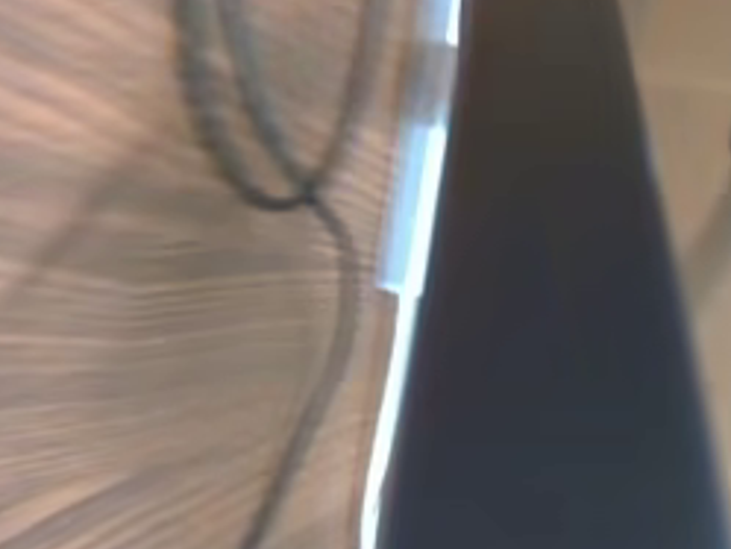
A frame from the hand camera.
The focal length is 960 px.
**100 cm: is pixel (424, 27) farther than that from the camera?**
no

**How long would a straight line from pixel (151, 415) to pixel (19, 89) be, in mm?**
140 mm

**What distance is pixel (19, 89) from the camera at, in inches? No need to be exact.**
12 in

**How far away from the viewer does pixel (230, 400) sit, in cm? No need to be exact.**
45 cm

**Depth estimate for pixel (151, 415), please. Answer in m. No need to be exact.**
0.39 m

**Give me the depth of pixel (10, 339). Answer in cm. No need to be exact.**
31 cm

